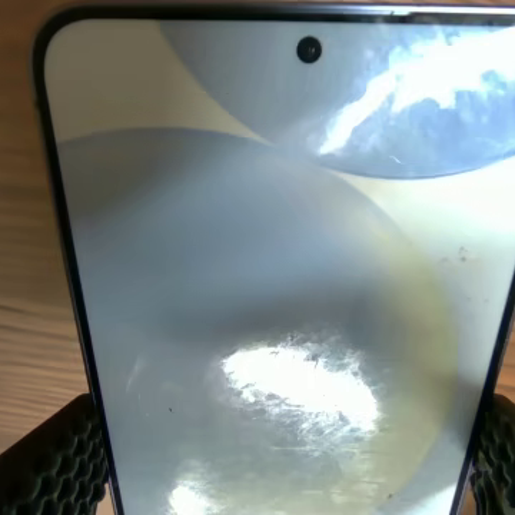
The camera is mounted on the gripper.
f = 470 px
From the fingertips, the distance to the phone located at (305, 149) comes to 2 inches.
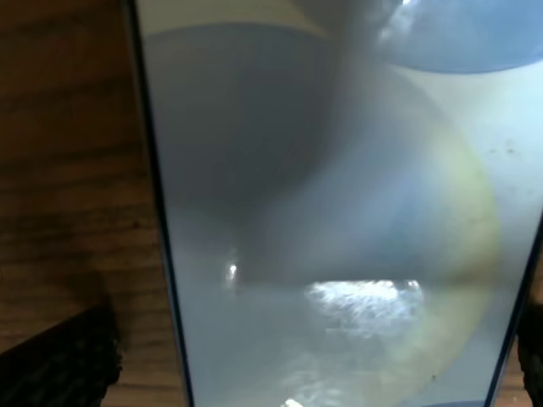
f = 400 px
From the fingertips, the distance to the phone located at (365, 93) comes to 2 inches.
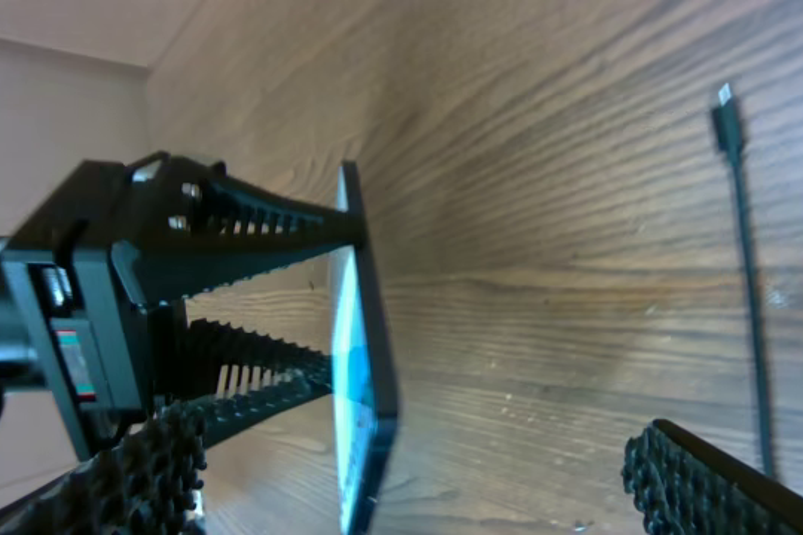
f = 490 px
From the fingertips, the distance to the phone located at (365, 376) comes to 2 inches.
